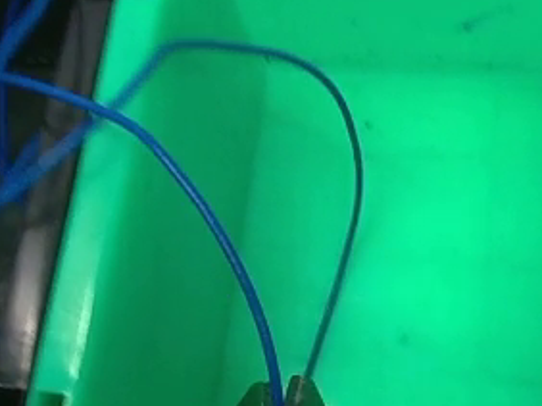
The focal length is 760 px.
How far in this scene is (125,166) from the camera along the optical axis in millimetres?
152

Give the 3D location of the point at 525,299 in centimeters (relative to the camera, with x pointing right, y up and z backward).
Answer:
(6.8, -2.5, -19.7)

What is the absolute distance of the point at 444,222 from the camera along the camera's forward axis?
21.1 centimetres

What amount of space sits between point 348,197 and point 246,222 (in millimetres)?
31

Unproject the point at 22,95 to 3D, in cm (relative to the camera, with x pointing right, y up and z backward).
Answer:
(-8.1, 3.4, -25.8)

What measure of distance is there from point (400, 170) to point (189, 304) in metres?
0.076

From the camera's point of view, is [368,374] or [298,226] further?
[298,226]

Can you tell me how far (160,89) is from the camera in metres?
0.167

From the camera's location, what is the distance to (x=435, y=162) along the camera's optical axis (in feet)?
0.716

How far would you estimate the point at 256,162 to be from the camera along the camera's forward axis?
0.758ft

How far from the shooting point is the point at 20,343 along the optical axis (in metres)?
0.142

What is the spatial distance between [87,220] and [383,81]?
0.114 m

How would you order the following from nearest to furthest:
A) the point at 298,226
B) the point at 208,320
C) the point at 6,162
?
the point at 208,320, the point at 298,226, the point at 6,162

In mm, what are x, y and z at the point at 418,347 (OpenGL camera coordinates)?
(40, -39, -200)

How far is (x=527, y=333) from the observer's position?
0.194 metres

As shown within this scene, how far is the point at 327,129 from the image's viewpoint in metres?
0.230

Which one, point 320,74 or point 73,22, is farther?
point 320,74

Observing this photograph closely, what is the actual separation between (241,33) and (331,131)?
38 mm

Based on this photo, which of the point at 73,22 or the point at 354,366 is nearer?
the point at 73,22

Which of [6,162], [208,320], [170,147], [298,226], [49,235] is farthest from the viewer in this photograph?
[6,162]

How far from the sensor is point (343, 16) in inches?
8.55

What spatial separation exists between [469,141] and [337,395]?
0.266 ft

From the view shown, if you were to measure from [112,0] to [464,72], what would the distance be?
106 mm
